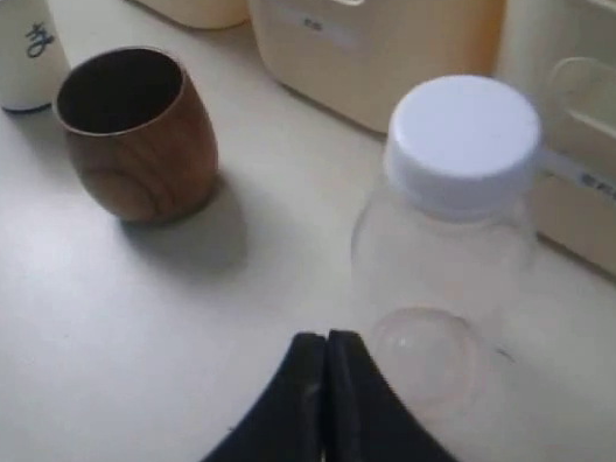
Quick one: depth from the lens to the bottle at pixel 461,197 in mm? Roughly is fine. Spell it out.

one hundred forty-four millimetres

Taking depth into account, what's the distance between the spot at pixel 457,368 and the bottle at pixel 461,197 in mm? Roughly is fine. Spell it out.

one hundred forty-seven millimetres

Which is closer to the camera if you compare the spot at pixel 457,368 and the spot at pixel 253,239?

the spot at pixel 457,368

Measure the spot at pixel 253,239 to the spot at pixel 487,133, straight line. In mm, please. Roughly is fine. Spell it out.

one hundred ninety-five millimetres

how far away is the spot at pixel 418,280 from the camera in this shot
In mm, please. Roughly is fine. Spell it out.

one hundred eighty-three millimetres

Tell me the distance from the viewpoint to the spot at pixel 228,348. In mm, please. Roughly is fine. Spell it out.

two hundred eighty-six millimetres

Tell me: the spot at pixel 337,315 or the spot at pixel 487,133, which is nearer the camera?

the spot at pixel 487,133

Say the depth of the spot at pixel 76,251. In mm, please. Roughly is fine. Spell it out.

three hundred thirty millimetres

